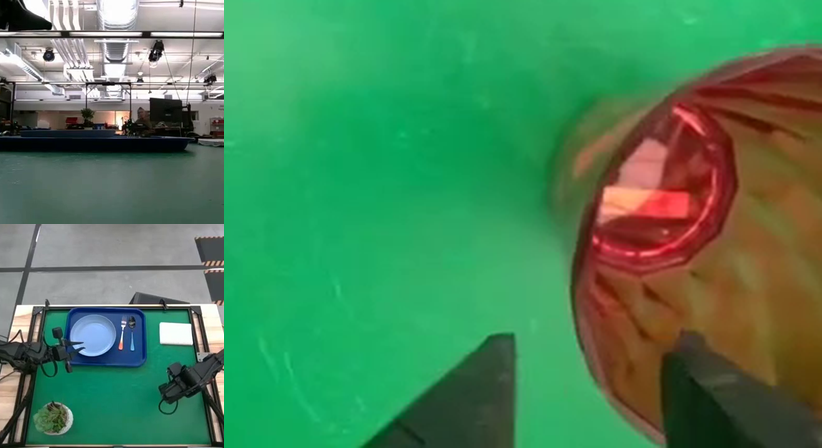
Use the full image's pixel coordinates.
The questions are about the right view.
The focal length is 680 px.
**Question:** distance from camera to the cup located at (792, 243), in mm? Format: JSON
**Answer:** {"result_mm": 154}

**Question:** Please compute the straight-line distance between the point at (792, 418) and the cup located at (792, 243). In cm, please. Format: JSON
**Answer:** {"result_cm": 8.7}

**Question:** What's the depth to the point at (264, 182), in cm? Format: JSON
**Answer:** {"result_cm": 21.8}

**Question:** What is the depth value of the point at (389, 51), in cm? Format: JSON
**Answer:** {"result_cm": 21.5}

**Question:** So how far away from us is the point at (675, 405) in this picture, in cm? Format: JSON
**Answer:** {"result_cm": 9.5}

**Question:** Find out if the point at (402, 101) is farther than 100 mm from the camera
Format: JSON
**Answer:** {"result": true}

